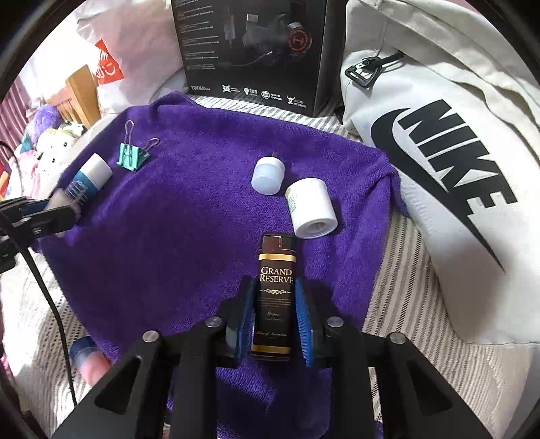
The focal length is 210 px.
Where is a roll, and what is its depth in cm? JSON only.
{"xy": [310, 205], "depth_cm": 12.4}
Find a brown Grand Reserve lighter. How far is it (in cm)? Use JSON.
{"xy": [272, 340], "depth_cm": 10.4}
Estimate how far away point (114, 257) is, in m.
0.134
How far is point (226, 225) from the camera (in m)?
0.148
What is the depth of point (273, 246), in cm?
12.9
